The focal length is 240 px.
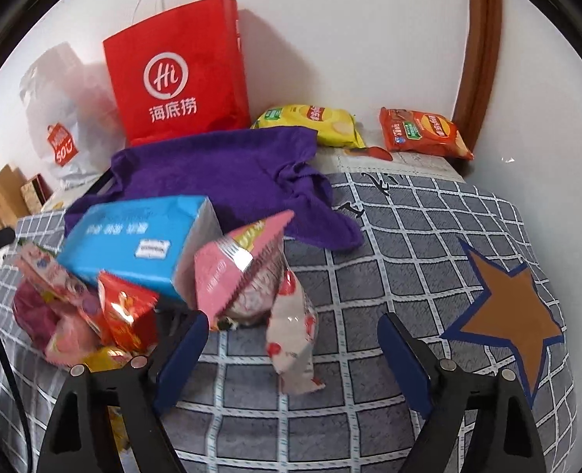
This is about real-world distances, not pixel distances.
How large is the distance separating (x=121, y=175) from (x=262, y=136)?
0.803 ft

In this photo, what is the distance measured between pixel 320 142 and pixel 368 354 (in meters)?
0.322

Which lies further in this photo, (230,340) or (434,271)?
(434,271)

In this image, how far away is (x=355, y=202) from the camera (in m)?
0.253

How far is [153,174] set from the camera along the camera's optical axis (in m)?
0.333

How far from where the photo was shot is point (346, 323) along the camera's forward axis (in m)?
0.161

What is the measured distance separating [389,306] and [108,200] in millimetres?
380

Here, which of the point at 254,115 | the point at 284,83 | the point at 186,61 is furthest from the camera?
the point at 254,115

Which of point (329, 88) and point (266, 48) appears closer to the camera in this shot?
point (266, 48)

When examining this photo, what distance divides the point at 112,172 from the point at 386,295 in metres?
0.434

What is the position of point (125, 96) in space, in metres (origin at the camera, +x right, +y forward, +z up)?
(-0.290, 0.292, 0.252)

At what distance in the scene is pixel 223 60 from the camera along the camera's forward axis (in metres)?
0.272

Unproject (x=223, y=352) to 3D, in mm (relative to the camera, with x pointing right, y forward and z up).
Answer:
(-48, 150, -81)

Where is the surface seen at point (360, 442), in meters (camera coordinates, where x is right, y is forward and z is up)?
(0.042, 0.098, -0.121)

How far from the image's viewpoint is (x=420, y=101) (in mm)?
401

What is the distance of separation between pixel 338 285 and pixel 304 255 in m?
0.043

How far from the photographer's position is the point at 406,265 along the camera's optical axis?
194 millimetres

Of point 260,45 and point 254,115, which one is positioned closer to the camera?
point 260,45

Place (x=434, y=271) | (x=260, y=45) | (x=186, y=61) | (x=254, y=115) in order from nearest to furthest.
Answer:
(x=434, y=271) → (x=186, y=61) → (x=260, y=45) → (x=254, y=115)

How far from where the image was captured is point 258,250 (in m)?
0.120

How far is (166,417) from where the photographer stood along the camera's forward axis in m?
0.108

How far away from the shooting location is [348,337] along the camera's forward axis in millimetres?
154

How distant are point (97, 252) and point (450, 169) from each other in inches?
19.86
